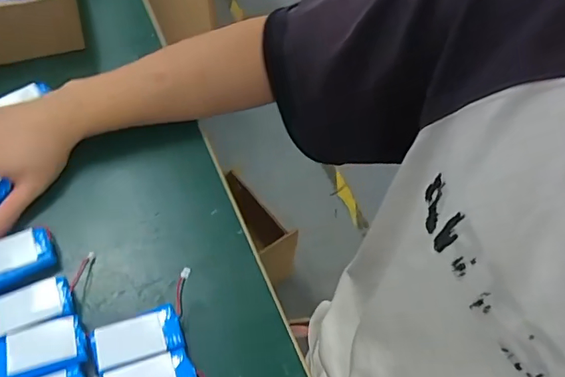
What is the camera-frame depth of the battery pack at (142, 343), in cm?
34.0
